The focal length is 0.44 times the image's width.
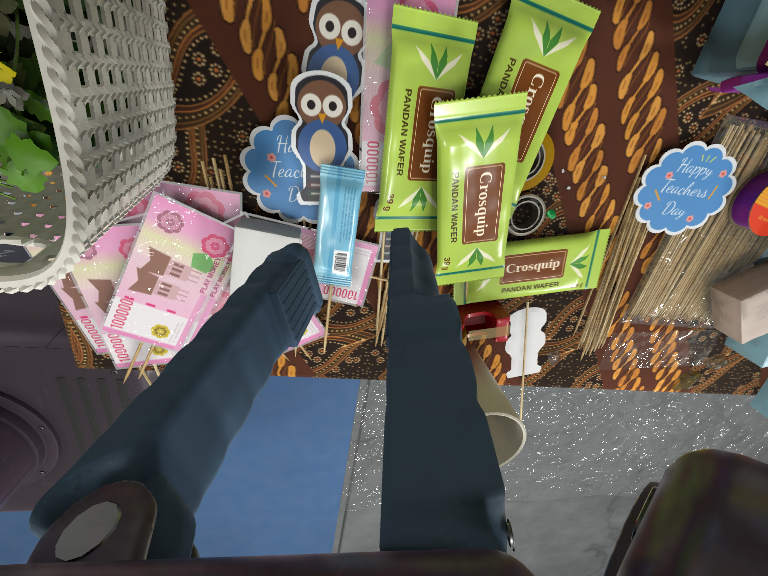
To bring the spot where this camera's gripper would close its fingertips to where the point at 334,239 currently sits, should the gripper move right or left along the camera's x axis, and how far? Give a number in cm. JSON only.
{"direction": "left", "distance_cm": 4.8}

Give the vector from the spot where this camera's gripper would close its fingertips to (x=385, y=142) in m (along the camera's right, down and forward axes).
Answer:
(-0.005, -0.095, 0.075)

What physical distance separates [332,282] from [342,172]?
97 millimetres

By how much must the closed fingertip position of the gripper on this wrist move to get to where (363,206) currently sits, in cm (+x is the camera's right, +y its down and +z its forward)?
(-2.4, -5.7, 12.0)

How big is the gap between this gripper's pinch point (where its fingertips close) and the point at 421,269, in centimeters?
4.2

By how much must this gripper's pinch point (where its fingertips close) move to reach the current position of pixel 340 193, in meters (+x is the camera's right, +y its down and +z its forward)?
(-0.041, -0.061, 0.093)

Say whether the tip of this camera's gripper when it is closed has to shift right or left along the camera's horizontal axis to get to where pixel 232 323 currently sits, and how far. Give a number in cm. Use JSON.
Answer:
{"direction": "left", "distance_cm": 6.1}

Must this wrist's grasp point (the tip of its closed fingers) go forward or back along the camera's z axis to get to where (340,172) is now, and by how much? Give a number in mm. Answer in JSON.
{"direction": "forward", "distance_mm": 91}

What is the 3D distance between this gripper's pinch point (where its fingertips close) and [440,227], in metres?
0.115

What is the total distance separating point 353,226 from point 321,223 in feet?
0.088

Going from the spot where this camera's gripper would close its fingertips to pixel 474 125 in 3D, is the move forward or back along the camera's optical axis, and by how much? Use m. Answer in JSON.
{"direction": "forward", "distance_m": 0.058}

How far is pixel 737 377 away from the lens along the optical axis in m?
0.481

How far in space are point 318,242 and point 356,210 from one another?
0.142ft

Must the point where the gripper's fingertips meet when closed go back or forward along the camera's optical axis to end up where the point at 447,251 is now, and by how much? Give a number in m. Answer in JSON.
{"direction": "forward", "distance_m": 0.113}

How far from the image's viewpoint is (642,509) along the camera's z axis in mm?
62

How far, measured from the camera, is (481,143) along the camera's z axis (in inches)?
10.07

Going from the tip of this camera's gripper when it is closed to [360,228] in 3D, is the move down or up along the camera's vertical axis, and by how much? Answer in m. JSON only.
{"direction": "up", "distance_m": 0.039}

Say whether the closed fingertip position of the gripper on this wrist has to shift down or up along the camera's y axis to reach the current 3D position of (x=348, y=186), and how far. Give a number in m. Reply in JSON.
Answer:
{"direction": "up", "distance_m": 0.067}

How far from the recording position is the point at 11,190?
0.231m

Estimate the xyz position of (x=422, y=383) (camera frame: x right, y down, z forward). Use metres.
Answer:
(0.009, 0.023, 0.084)
